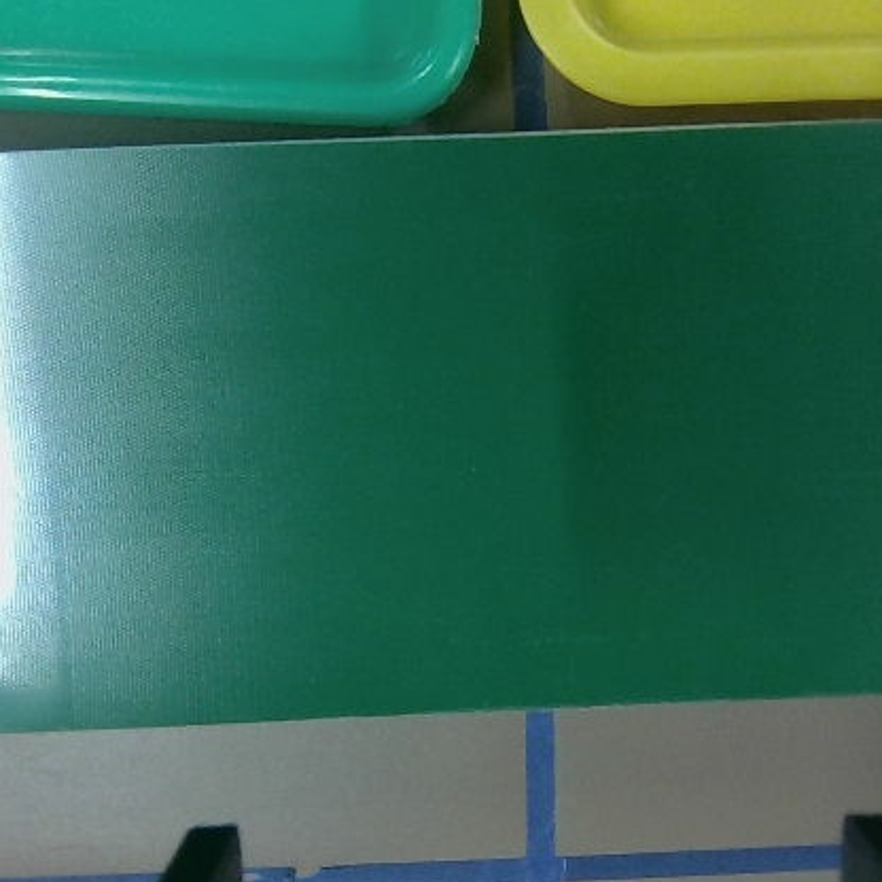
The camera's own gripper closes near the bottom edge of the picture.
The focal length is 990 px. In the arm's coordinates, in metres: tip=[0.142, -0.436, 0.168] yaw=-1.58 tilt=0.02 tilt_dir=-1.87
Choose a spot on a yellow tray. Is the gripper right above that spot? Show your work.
Yellow tray: pixel (630, 39)
Going straight down, the gripper lands at: (500, 654)
Error right in the image ≈ 0.044 m
Error up in the image ≈ 0.171 m
Image right, in the arm's axes = (cos(yaw), sin(yaw)) = (cos(-1.58), sin(-1.58)) = (-0.009, -1.000)
Image up, in the arm's axes = (-sin(yaw), cos(yaw)) = (1.000, -0.009)
Move = error right × image right + error up × image up = 0.044 × (-0.009, -1.000) + 0.171 × (1.000, -0.009) = (0.171, -0.046) m
Target = tip + move = (0.142, -0.436) + (0.171, -0.046) = (0.313, -0.482) m
Length of the move = √(0.171² + (-0.046)²) = 0.177 m
Lined up (within 0.02 m)? 0.177 ≥ 0.02, so no
